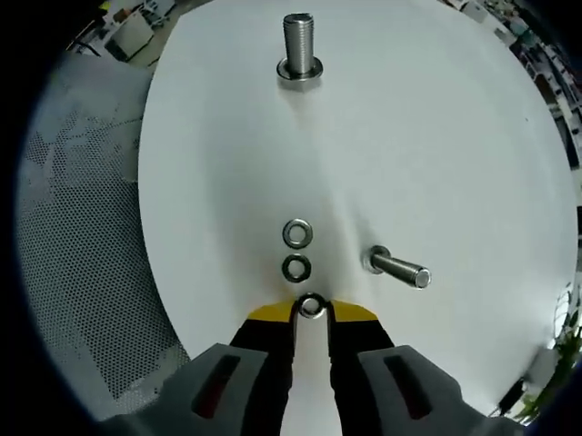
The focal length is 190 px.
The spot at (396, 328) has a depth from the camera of 12 cm.
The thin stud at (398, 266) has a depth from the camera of 8 cm.
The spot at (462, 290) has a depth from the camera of 12 cm.
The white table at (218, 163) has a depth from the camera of 13 cm.
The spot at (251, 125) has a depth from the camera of 13 cm.
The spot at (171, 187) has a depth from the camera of 13 cm.
